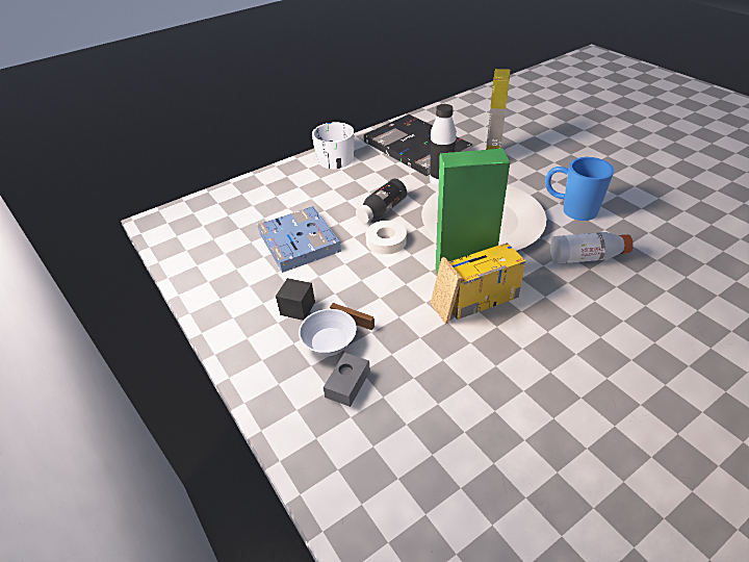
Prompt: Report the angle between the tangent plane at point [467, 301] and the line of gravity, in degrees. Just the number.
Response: 0

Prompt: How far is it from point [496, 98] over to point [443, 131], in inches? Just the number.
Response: 4.9

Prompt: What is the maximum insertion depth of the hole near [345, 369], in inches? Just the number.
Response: 0.3

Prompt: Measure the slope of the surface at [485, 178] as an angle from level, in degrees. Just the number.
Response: 90

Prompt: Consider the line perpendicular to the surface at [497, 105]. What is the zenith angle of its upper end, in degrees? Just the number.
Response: 90

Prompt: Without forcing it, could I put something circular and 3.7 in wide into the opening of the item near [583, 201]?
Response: no

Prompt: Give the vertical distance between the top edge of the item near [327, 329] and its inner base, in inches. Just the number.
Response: 0.9

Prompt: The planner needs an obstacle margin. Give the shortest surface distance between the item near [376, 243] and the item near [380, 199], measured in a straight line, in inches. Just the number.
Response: 0.5

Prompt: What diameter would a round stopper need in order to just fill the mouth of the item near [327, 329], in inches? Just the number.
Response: 3.0

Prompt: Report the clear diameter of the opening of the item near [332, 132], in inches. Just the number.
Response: 3.0

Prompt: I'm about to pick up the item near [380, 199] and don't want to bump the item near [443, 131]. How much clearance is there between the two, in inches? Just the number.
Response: 3.1

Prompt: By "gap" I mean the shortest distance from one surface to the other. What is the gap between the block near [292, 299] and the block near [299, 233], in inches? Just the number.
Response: 2.4

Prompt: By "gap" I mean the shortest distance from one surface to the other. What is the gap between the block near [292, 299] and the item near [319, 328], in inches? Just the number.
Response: 0.7

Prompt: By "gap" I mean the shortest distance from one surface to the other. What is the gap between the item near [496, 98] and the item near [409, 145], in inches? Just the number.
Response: 1.2

